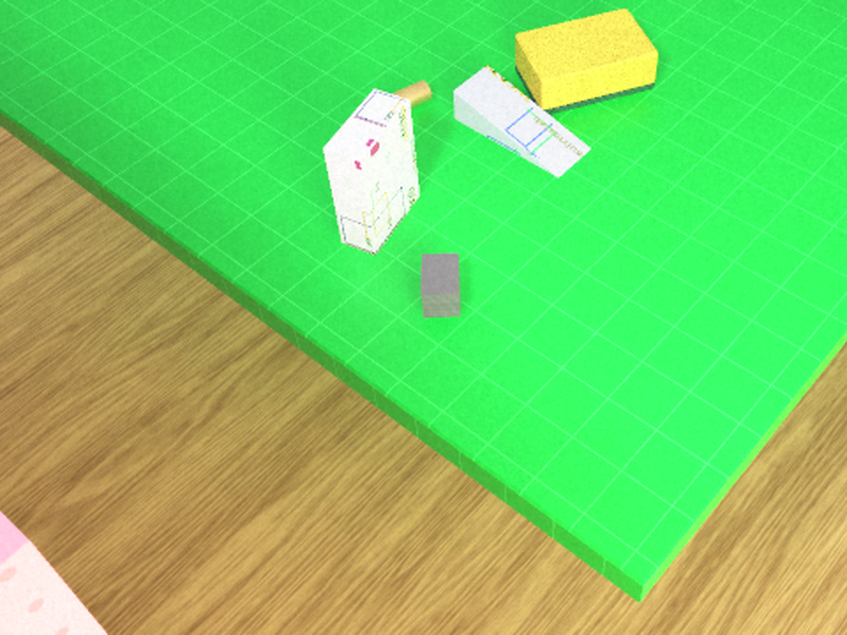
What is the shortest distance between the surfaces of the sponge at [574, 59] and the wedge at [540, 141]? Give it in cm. about 0.5 cm
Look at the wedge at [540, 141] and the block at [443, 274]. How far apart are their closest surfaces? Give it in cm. about 13.0 cm
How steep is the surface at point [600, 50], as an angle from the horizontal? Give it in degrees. about 0°
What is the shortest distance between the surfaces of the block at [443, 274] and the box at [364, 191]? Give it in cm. about 4.4 cm
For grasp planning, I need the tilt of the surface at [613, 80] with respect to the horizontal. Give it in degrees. about 90°
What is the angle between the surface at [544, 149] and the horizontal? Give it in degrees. about 15°
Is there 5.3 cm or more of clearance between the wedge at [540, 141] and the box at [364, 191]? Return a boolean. true
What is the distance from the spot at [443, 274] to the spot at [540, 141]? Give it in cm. about 17.6 cm
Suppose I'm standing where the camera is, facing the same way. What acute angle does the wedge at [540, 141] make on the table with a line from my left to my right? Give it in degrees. about 43°
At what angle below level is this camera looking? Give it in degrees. about 52°
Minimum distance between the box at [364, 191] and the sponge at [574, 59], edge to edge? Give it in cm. about 13.8 cm
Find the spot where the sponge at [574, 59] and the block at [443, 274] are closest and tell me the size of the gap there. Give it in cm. about 19.1 cm
